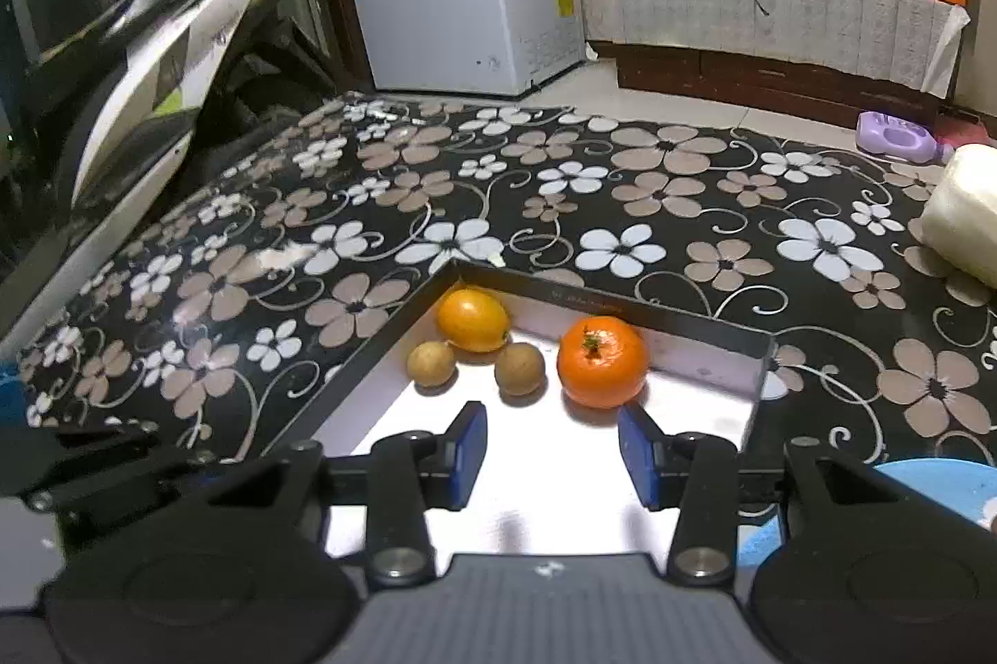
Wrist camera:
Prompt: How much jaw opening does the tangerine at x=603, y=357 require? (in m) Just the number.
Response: 0.041

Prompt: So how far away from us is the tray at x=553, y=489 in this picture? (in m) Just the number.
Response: 0.212

